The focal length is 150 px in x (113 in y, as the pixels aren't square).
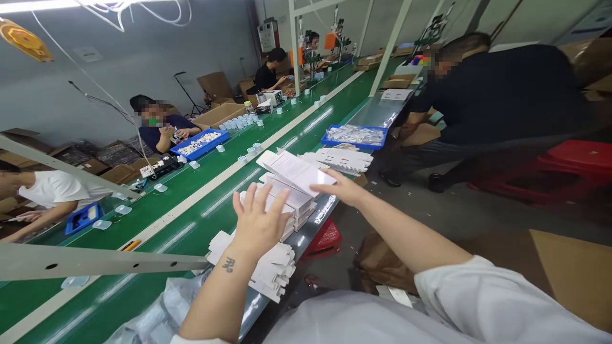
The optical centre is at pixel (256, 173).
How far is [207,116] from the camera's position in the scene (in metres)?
1.753

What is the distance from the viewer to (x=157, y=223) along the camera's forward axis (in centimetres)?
81.1

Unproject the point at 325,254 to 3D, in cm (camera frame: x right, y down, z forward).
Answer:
(48.2, 75.1, 105.4)

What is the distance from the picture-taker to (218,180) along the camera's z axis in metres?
0.933

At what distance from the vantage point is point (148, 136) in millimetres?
1228

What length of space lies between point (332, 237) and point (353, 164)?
1.727 ft

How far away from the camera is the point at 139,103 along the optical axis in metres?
1.024

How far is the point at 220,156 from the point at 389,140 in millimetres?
1655

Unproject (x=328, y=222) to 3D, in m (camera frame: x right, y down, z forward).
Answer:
(0.421, 0.387, 0.883)

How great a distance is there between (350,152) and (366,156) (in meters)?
0.076

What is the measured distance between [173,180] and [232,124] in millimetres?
871

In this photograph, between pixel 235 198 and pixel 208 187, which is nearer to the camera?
pixel 235 198

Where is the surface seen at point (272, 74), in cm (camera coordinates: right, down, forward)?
(20.5, -172.3, 197.8)

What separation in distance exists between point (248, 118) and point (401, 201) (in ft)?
5.954

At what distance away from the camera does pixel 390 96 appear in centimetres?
119.1

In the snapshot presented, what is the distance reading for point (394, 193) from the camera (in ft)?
4.850

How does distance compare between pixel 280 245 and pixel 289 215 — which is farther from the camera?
pixel 280 245

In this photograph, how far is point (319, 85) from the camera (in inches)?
85.02

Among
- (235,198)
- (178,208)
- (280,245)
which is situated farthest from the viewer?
(178,208)

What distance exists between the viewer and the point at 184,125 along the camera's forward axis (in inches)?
58.03

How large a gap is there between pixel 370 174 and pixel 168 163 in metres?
1.997

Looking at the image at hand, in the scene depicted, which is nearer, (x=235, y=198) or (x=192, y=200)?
(x=235, y=198)

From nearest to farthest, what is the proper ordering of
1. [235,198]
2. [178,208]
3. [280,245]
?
1. [235,198]
2. [280,245]
3. [178,208]
